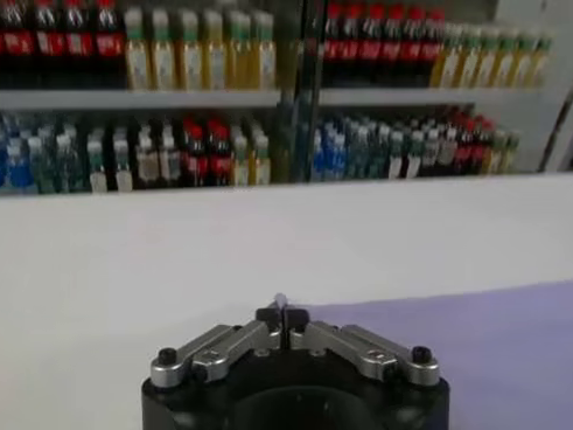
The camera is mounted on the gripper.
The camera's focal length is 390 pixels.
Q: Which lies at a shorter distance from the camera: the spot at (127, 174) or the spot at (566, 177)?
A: spot at (566, 177)
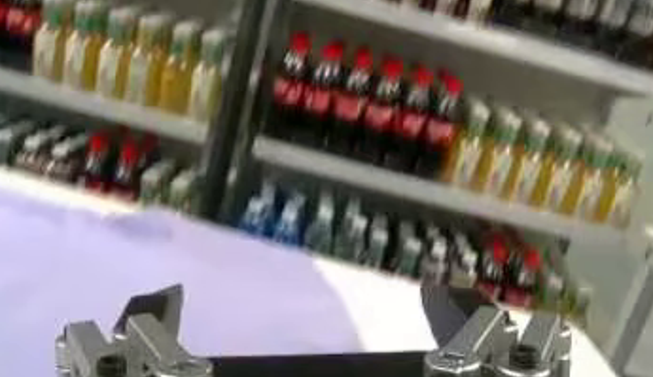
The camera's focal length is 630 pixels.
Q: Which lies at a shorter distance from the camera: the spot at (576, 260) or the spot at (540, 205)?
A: spot at (540, 205)
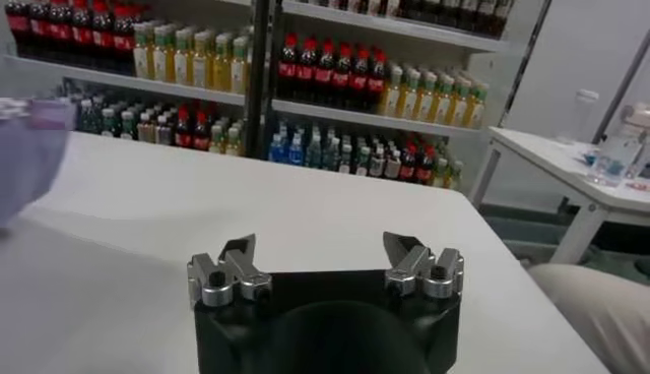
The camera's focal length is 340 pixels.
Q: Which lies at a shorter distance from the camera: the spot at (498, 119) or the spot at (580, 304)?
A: spot at (580, 304)
